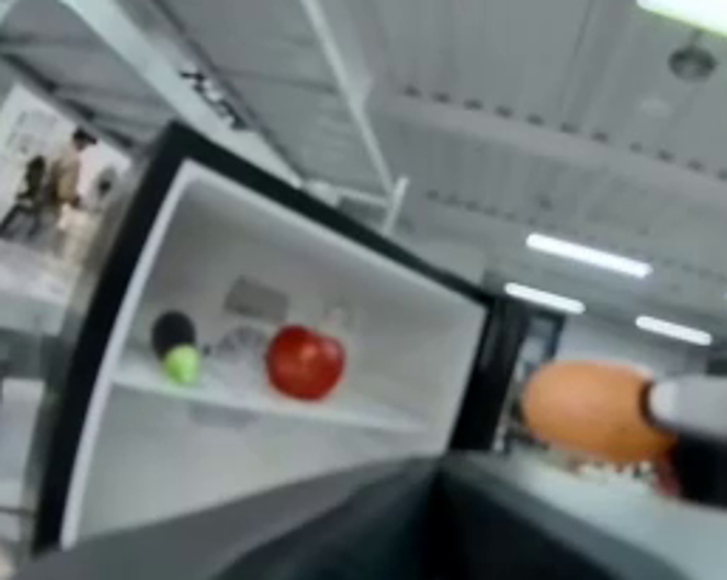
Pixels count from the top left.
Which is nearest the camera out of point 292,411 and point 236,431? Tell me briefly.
Closer: point 292,411
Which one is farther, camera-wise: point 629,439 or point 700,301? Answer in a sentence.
Point 700,301 is deeper.
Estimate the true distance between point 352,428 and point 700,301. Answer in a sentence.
They're about 224.7 inches apart.
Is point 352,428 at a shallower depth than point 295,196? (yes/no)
No.
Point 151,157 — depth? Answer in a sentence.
I'd say 11.1 inches.
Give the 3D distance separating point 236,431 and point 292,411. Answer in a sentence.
I get 9.0 inches.
